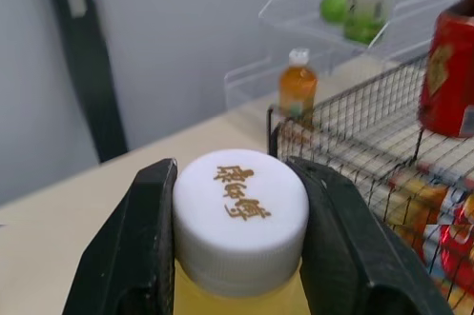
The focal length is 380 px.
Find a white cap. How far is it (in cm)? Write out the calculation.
Location: (240, 201)
Edge pixels: (240, 149), (240, 296)
Size in the image = 296 − 149 = 147 px
Physical size ≈ 3.3 cm
Distance from the camera = focal length × physical size / size in the image = 380 × 3.3 / 147 = 8.5 cm
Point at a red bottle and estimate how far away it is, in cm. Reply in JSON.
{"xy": [463, 77], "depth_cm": 32.4}
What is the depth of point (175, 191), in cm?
8.3
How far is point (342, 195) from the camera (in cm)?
7.5
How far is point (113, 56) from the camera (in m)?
0.709
